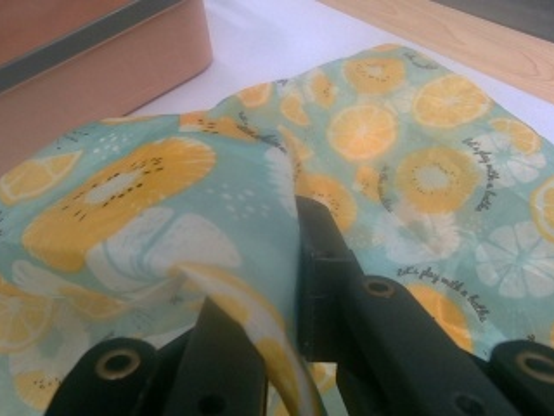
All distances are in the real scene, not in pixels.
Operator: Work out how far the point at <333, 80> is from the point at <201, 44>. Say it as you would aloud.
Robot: Thirteen centimetres.
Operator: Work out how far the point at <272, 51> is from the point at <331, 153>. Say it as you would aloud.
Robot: Sixteen centimetres.
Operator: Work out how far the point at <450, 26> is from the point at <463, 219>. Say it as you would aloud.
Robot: Twenty-five centimetres.
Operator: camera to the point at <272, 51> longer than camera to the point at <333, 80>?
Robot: Yes.
